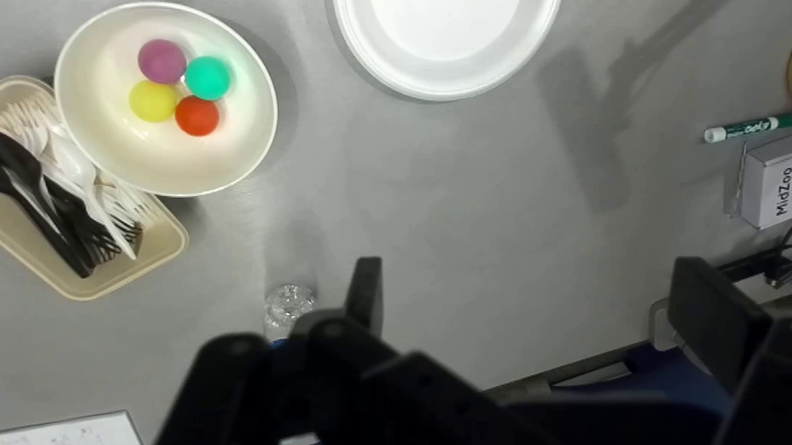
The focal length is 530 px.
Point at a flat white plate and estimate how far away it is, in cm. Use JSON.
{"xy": [447, 1], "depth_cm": 52.7}
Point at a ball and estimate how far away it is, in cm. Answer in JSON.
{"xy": [162, 61], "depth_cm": 46.9}
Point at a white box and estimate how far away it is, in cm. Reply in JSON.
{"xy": [787, 180], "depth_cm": 68.6}
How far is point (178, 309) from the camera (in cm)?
65.0
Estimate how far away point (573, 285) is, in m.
0.762
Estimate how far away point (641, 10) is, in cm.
57.3
